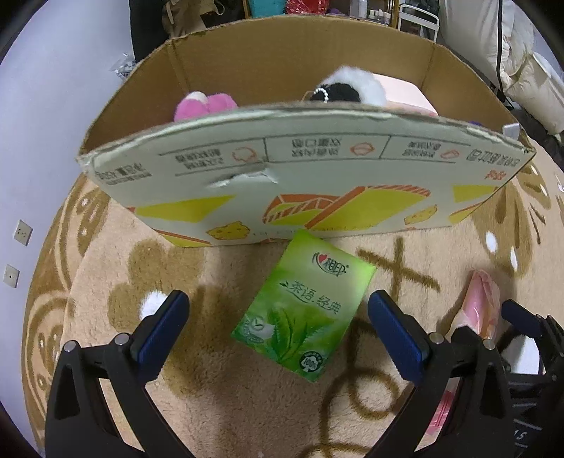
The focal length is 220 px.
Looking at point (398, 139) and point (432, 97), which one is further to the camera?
point (432, 97)

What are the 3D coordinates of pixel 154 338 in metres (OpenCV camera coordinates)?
(-0.049, 0.043, 0.068)

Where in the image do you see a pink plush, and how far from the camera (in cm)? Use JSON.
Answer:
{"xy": [206, 104], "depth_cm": 13.2}

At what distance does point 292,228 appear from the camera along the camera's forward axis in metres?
0.130

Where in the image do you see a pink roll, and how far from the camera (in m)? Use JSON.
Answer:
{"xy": [405, 93], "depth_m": 0.139}

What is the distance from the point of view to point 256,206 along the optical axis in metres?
0.103

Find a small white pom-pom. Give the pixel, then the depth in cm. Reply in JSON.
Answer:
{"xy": [152, 303], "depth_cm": 13.8}

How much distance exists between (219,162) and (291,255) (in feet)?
0.225

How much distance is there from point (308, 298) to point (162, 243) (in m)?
0.124

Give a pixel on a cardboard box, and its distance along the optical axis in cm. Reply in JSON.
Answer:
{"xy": [310, 176], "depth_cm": 8.1}

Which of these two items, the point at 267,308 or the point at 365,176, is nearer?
the point at 365,176

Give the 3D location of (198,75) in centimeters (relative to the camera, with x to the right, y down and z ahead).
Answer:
(-7.2, -13.8, 14.9)

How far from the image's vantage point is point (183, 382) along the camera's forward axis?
4.39 inches

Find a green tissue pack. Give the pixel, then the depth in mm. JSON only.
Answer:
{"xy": [303, 307], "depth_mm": 107}

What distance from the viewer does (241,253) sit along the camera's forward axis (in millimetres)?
152

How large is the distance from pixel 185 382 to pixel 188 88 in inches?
9.49

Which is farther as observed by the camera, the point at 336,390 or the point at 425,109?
the point at 425,109

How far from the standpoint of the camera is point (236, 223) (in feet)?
0.389

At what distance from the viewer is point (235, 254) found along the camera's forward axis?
152mm

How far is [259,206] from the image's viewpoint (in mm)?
102

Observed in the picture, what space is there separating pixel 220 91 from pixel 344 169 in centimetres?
16.4

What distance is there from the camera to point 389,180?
0.085 m
